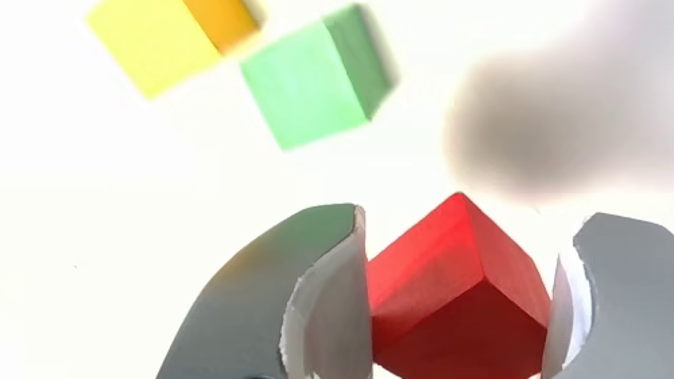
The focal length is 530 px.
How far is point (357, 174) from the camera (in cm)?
25.0
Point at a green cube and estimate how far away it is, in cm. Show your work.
Position in the image: (317, 77)
Endpoints: (297, 31), (347, 130)
Size in pixels = √((347 - 297)² + (130 - 31)²) = 111 px
True size ≈ 3.8 cm
Depth = focal length × true size / size in pixels = 530 × 3.8 / 111 = 18.1 cm
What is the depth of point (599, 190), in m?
0.227
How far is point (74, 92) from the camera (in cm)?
25.9
